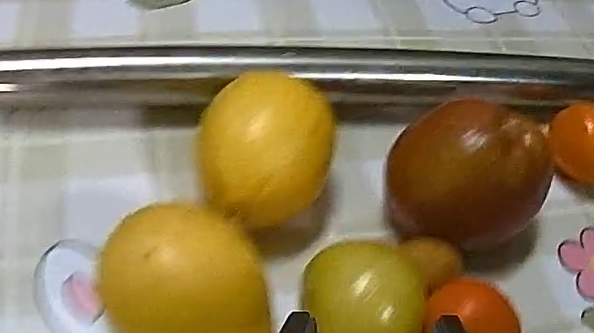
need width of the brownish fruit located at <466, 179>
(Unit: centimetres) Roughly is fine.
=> 7 centimetres, roughly.
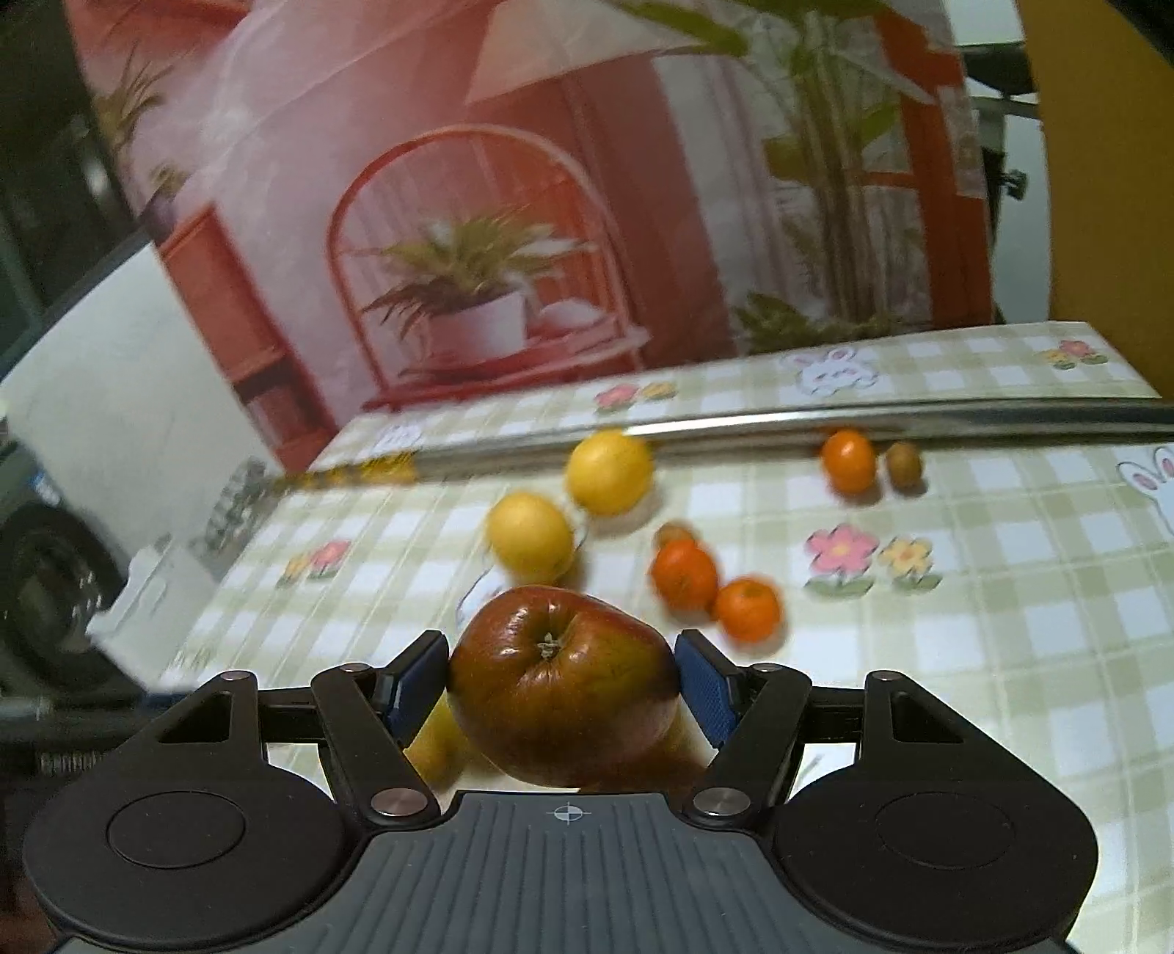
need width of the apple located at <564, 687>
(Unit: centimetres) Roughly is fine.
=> 6 centimetres, roughly.
